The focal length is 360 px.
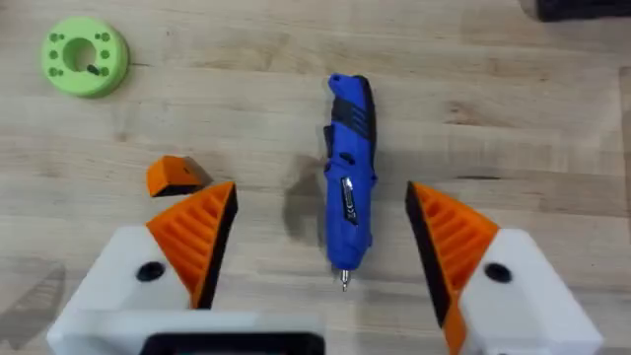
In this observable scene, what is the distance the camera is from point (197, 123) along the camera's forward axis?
1.351ft

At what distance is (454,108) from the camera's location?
0.409 metres

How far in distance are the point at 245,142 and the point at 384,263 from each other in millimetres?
208

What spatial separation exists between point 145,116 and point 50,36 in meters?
0.130

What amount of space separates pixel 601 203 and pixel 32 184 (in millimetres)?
648

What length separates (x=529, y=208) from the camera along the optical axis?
0.406 m

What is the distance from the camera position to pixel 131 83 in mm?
414

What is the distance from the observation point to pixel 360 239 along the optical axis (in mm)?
365

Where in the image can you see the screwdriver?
(350, 177)

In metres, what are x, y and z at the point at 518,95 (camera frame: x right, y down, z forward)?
(0.225, -0.088, 0.409)

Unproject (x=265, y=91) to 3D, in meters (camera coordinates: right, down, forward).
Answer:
(-0.062, -0.093, 0.412)

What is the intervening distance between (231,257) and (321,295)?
0.111 metres

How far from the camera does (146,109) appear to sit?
41.3 centimetres

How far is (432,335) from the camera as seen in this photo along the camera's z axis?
0.404 m

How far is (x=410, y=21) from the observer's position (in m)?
0.412
